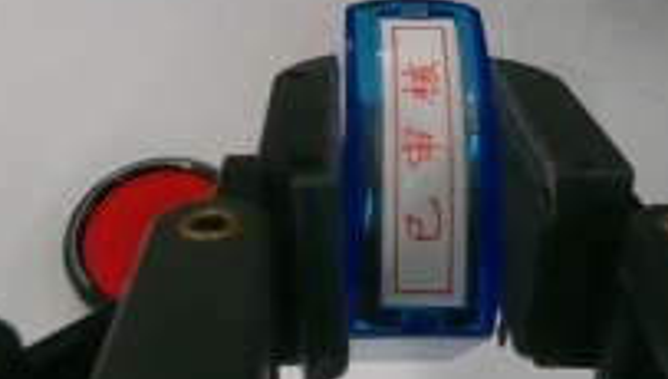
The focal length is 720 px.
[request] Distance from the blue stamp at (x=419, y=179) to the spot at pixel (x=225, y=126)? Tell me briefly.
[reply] Somewhere around 21.8 centimetres.
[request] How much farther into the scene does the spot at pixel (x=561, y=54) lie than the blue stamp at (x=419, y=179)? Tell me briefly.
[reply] That's about 24.3 centimetres.
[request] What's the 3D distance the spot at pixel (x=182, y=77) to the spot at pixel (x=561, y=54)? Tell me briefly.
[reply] 17.5 centimetres or so.
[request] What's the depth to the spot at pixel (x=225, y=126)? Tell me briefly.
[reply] It's 29.9 centimetres away.
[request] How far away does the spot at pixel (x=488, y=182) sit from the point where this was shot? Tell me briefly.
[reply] Around 9.2 centimetres.
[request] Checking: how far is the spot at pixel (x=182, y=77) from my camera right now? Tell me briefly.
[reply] Its depth is about 31.2 centimetres.
